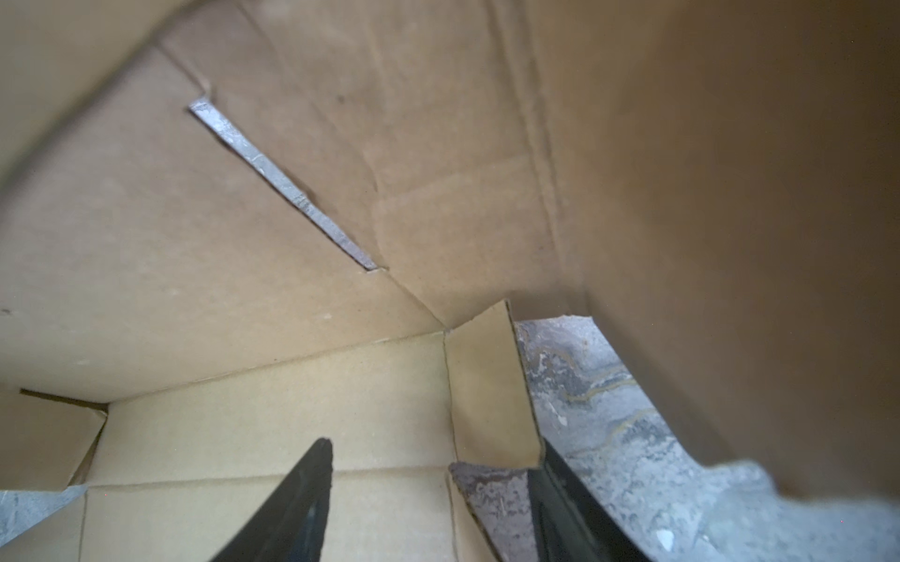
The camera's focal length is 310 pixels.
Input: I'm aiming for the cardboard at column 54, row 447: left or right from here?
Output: left
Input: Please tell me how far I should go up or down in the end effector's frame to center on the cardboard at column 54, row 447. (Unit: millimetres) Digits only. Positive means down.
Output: 97
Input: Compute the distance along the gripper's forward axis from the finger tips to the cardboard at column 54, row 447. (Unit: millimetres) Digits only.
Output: 74
